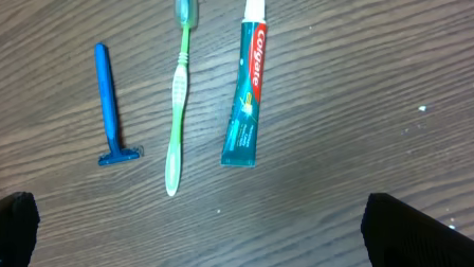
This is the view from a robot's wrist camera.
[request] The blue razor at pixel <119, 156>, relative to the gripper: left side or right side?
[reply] left
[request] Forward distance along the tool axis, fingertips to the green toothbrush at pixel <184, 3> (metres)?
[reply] about 0.241 metres
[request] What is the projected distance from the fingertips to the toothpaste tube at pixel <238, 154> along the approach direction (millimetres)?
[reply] about 174 millimetres
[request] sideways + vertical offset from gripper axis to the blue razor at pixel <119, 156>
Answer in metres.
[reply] left 0.072 metres, then down 0.119 metres
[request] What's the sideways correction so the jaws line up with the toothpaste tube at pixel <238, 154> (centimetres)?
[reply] right 3.6 centimetres
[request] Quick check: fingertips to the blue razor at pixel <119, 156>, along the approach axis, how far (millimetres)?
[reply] about 191 millimetres
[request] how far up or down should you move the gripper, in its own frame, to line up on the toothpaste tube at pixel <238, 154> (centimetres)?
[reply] down 10.3 centimetres
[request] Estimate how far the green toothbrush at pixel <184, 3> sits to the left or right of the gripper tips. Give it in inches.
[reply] left 0.4 inches
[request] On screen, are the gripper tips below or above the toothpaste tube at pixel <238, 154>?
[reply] below
